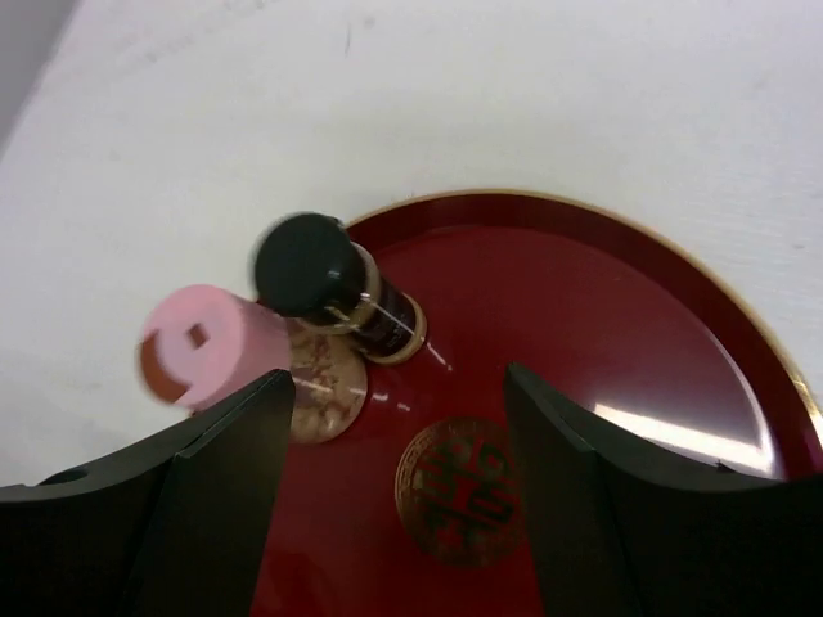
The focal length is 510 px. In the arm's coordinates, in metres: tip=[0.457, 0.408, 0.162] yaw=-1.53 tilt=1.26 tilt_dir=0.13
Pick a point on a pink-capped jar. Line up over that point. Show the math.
Pink-capped jar: at (207, 347)
Going straight down, the gripper lands at: (469, 432)
Offset right in the picture ≈ -0.074 m
Offset up in the picture ≈ 0.019 m
Picture right, in the arm's axes = (cos(yaw), sin(yaw)) = (cos(-1.53), sin(-1.53)) = (0.041, -0.999)
Picture up, in the arm's axes = (-sin(yaw), cos(yaw)) = (0.999, 0.041)
Move = offset right × picture right + offset up × picture up = -0.074 × (0.041, -0.999) + 0.019 × (0.999, 0.041) = (0.016, 0.075) m
Goal = tip + move = (0.457, 0.408) + (0.016, 0.075) = (0.473, 0.483) m
Length of the move = √(0.016² + 0.075²) = 0.077 m
Lined up already (within 0.02 m)? 0.077 ≥ 0.02, so no
